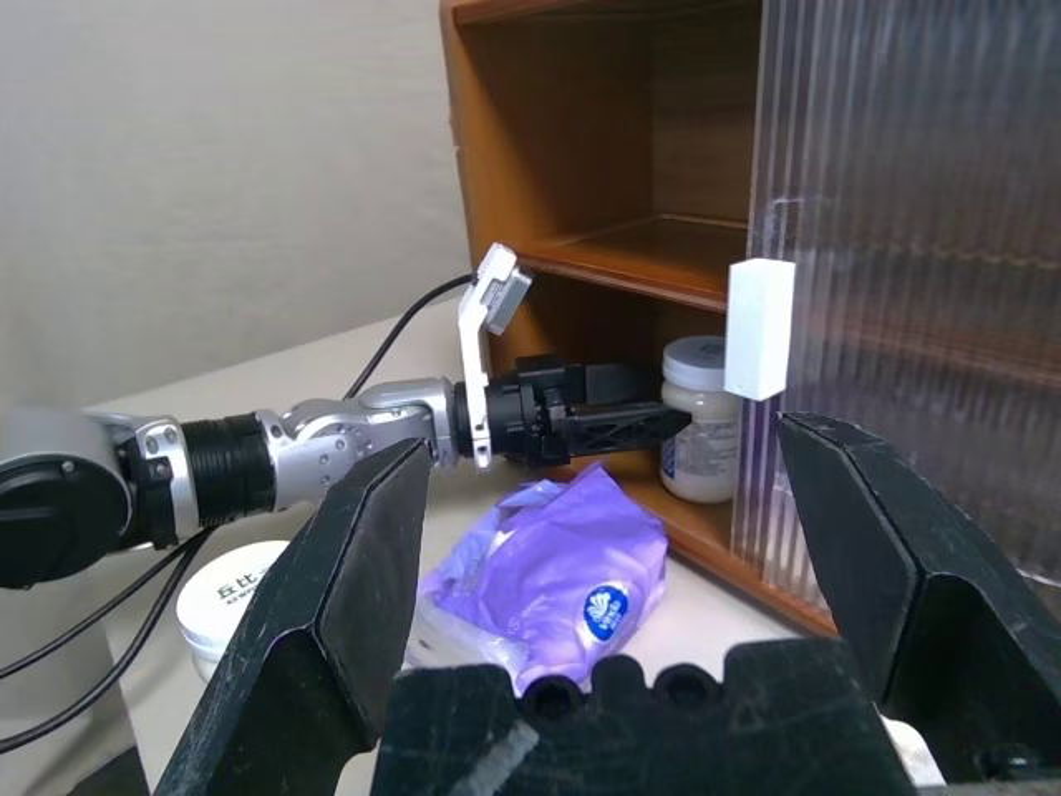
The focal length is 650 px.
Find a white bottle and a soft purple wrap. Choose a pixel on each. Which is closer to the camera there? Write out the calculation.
White bottle: pixel (698, 463), depth ≈ 37.7 cm
Soft purple wrap: pixel (557, 572), depth ≈ 29.6 cm
Comparison: 29.6 < 37.7
Closer: soft purple wrap
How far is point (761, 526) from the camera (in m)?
0.34
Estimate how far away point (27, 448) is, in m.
0.26
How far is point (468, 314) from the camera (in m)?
0.36
